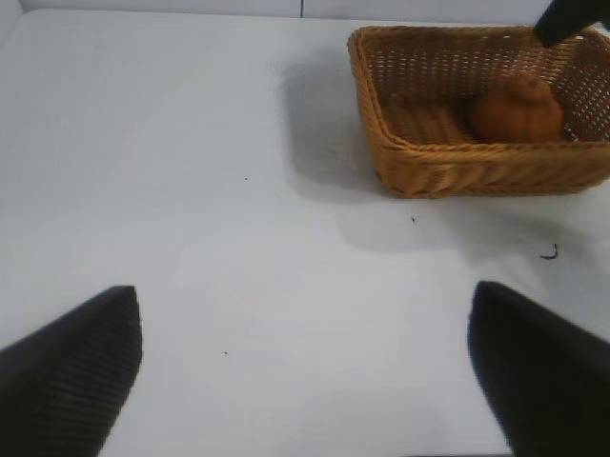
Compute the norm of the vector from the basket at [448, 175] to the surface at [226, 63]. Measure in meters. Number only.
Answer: 0.321
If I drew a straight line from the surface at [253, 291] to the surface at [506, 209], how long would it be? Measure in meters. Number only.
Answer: 0.257
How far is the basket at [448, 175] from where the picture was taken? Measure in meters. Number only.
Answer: 0.432
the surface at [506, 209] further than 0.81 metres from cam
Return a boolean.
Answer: False
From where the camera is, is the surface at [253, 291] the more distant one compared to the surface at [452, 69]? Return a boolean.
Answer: False
